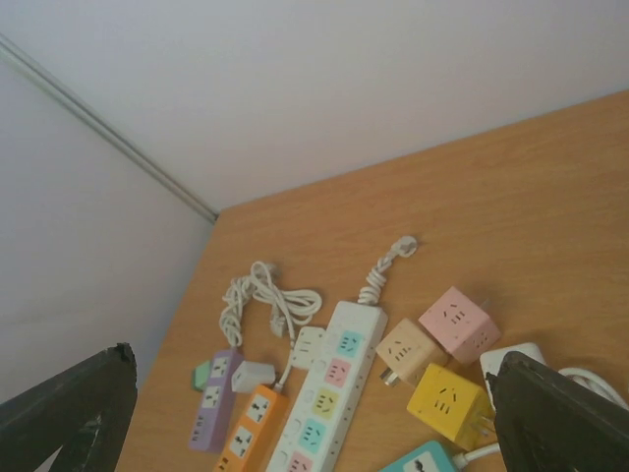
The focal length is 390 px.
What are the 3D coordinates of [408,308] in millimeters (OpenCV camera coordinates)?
(137, 106, 547)

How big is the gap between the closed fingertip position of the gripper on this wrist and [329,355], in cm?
47.1

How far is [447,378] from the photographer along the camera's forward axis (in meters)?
0.403

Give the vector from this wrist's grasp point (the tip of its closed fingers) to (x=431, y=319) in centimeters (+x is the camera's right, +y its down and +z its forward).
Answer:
(14.0, 6.7, 35.6)

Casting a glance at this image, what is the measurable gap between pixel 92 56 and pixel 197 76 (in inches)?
8.23

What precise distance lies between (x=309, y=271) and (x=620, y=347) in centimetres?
45.8

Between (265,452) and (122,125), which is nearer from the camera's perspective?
(265,452)

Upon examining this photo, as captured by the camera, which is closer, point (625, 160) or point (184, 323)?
point (625, 160)

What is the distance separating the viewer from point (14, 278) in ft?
2.354

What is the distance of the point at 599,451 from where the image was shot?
6.0 centimetres

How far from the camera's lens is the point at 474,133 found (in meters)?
0.668

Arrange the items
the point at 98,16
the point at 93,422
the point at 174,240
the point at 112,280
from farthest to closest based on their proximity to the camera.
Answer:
the point at 174,240, the point at 112,280, the point at 98,16, the point at 93,422

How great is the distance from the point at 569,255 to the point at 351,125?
418 millimetres

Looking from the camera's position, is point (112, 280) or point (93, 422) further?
point (112, 280)

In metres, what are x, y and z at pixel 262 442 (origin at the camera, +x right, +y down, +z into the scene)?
(-0.069, 0.297, 0.544)

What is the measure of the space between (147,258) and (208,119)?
37.5 centimetres

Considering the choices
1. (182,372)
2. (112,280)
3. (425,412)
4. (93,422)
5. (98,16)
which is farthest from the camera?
(112,280)

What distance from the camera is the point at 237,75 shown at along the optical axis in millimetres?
682

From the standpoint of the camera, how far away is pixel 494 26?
1.696 feet

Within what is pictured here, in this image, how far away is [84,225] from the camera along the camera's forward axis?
2.719ft

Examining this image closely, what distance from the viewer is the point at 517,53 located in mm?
540

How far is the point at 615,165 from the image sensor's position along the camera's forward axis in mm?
486

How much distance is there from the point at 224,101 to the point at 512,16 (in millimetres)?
494

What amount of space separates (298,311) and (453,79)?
44.4 centimetres

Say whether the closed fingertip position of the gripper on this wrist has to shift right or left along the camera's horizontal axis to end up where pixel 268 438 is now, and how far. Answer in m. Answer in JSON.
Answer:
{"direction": "left", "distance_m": 0.062}

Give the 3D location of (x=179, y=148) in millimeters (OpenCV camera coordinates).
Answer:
(-308, -196, 897)

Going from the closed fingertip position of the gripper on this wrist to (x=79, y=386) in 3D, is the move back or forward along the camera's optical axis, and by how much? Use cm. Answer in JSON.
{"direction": "back", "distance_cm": 2.3}
